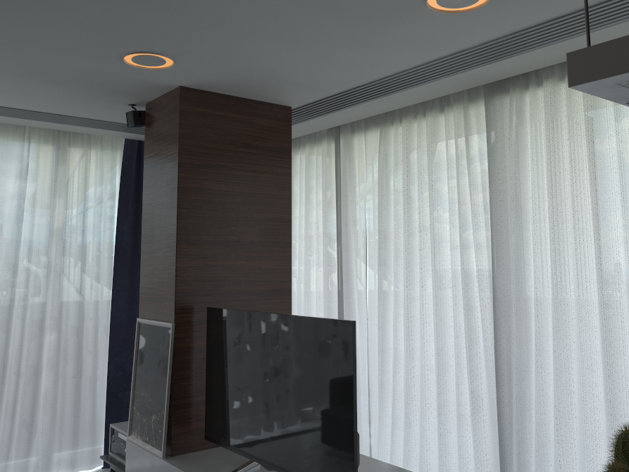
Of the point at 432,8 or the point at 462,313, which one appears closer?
the point at 432,8

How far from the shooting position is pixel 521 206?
341 cm

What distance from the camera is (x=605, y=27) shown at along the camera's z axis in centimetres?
266

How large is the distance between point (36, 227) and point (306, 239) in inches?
79.9

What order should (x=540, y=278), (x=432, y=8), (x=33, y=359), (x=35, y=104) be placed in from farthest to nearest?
(x=33, y=359), (x=35, y=104), (x=540, y=278), (x=432, y=8)

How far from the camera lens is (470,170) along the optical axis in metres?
3.72

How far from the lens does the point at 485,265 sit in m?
3.68

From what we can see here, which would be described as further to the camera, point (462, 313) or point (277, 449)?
point (462, 313)

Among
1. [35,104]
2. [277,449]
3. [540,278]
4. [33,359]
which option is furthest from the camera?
[33,359]

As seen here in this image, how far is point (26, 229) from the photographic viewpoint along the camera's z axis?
4634 millimetres

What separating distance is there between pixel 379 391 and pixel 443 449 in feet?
1.95

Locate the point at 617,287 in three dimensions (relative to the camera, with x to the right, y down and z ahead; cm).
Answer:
(147, 25, 303)

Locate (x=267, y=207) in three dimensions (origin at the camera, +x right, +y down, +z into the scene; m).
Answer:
(-0.29, -0.18, 3.89)

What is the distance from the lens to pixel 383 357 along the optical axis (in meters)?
4.29

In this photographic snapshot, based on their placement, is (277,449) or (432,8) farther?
(277,449)

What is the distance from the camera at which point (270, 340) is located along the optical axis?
9.83 ft

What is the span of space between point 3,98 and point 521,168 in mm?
3132

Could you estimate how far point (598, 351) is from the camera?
3.13 m

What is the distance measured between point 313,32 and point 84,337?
3231mm

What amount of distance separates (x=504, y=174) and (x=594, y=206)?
0.60 metres

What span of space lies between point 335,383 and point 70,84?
7.47 feet

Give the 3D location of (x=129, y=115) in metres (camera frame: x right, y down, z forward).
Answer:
(-1.18, -0.77, 3.95)

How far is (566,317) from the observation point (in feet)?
10.6
